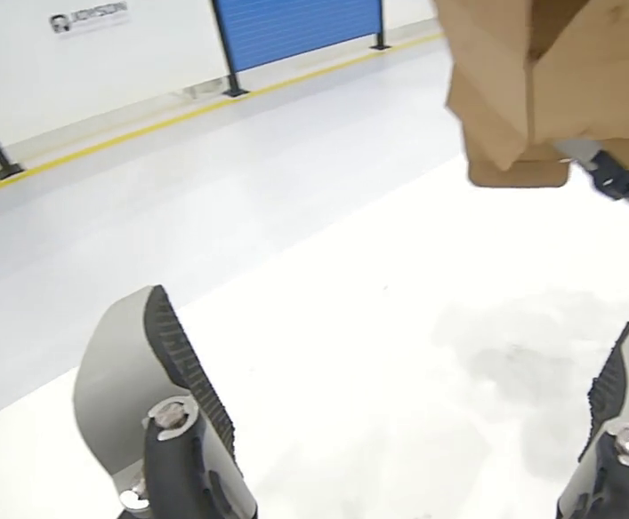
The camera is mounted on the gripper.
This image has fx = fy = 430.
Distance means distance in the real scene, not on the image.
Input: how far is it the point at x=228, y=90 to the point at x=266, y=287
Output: 305.1 centimetres
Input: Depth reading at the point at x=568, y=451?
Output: 31.0 centimetres
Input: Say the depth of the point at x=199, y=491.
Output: 7.8 centimetres
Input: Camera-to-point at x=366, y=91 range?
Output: 316.4 centimetres
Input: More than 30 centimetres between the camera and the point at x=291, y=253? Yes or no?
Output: yes
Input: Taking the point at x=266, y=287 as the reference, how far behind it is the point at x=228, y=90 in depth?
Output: 274.7 centimetres
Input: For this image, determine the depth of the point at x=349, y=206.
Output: 201.3 centimetres
